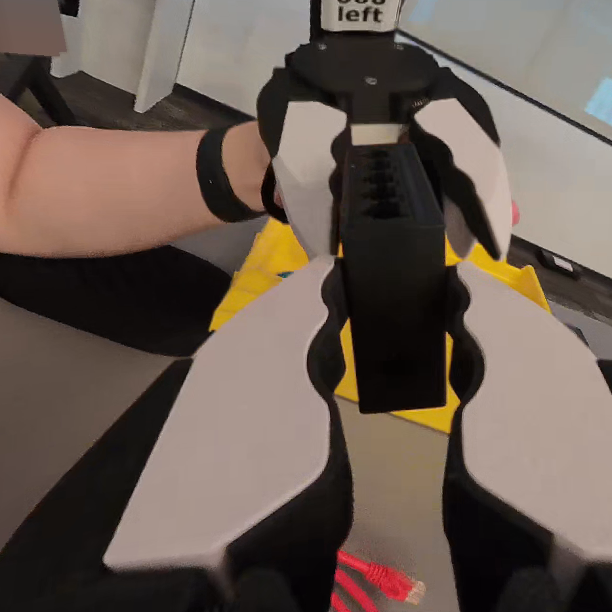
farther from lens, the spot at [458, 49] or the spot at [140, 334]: the spot at [458, 49]
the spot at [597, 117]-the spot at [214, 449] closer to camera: the spot at [214, 449]
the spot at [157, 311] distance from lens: 454 millimeters
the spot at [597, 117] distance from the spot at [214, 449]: 3213 millimeters
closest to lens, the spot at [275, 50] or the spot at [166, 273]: the spot at [166, 273]
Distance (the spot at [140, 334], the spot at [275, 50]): 2591 millimeters
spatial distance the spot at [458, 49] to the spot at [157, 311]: 2674 millimeters
